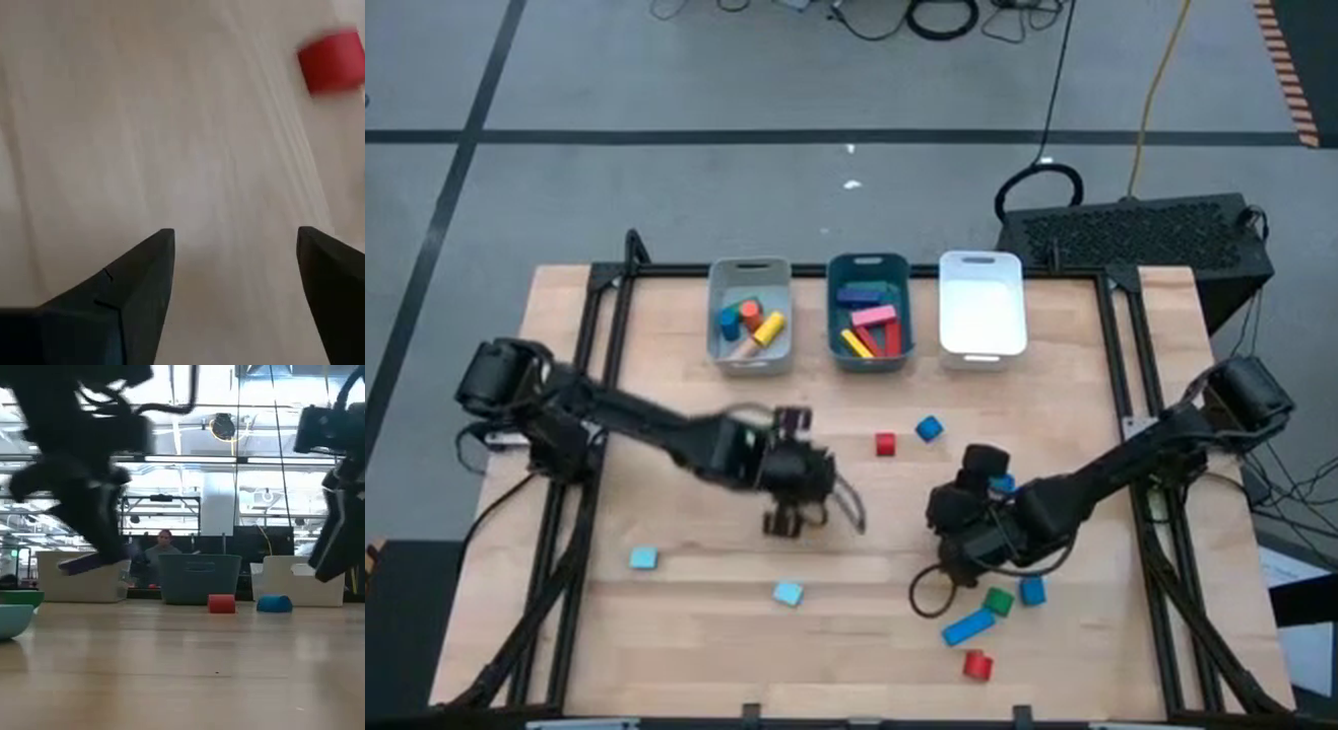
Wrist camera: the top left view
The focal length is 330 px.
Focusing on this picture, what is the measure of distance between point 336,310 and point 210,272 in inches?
2.89

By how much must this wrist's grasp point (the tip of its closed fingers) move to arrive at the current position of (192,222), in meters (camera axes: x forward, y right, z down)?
(0.041, -0.014, -0.001)

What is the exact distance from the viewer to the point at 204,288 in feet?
0.472

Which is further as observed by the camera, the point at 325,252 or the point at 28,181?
the point at 28,181

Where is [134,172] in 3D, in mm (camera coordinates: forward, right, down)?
(148, -21, -5)

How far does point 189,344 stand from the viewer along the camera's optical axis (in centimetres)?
13.8

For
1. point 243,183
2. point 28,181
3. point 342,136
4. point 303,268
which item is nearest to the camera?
point 303,268

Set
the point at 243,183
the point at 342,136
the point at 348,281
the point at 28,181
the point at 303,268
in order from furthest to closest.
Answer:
the point at 342,136, the point at 243,183, the point at 28,181, the point at 303,268, the point at 348,281

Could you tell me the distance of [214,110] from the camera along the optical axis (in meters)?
0.164

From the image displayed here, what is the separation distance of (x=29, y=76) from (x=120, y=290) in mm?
117

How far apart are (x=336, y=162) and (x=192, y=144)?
8.3 centimetres

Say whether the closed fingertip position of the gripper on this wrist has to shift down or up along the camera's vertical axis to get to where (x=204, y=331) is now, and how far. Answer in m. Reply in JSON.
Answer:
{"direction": "down", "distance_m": 0.045}

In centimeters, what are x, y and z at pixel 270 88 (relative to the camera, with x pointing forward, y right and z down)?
(17.5, 4.8, -5.2)

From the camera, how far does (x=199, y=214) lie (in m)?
0.150

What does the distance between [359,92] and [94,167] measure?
6.26 inches

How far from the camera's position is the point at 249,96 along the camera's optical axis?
6.71 inches

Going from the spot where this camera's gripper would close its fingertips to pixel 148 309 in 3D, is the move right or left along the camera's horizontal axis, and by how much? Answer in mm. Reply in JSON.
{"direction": "left", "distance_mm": 26}

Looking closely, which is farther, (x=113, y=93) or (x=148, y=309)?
(x=113, y=93)

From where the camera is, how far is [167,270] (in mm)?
92

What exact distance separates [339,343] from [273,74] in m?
0.141

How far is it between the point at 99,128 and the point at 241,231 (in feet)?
0.264

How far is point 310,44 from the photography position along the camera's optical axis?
0.579 feet

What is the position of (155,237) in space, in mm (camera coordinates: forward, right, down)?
(97, -8, 16)

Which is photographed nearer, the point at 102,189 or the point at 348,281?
the point at 348,281

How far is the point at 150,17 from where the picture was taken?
0.166m

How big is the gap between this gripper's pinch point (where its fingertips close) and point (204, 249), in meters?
0.042

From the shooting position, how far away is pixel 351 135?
0.182 m
